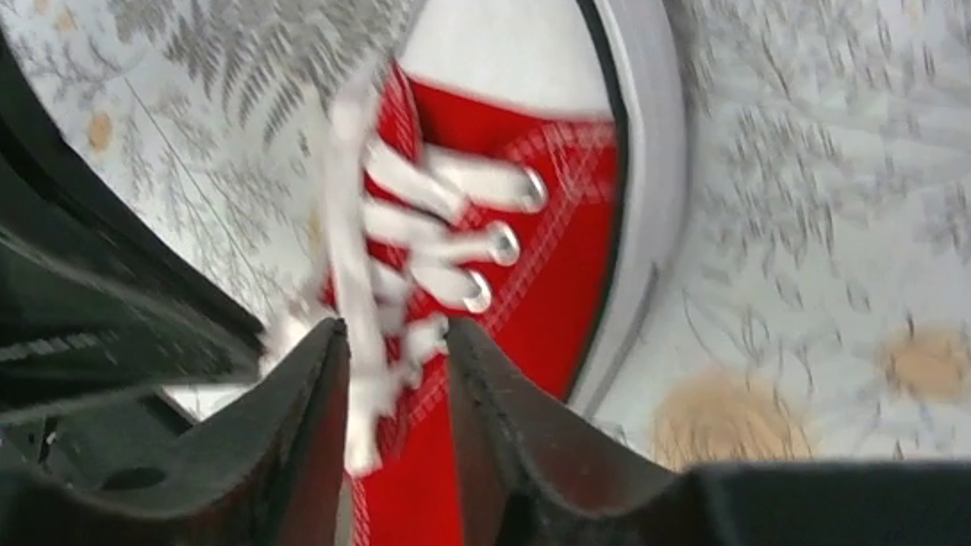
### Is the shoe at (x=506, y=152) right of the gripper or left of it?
right

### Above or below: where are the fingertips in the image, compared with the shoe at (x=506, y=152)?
below

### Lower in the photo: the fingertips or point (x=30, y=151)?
the fingertips

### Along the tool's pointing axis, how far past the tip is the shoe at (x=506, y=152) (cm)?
6.4

